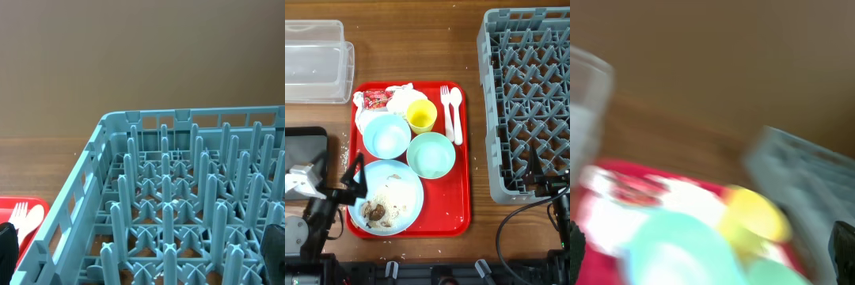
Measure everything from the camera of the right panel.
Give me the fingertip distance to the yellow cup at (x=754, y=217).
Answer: 26.4 centimetres
